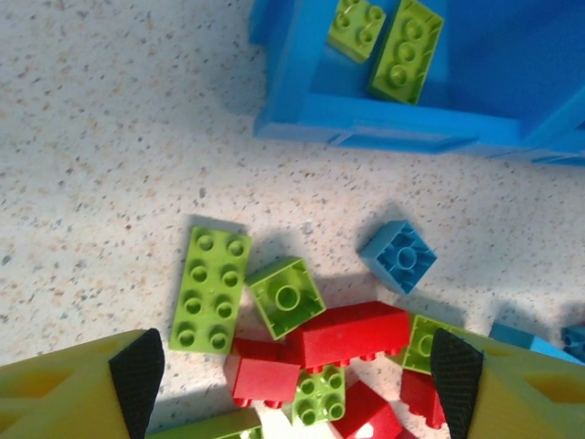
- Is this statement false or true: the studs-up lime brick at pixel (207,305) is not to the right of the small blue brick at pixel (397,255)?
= true
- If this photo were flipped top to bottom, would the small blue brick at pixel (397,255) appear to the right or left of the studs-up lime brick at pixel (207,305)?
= right
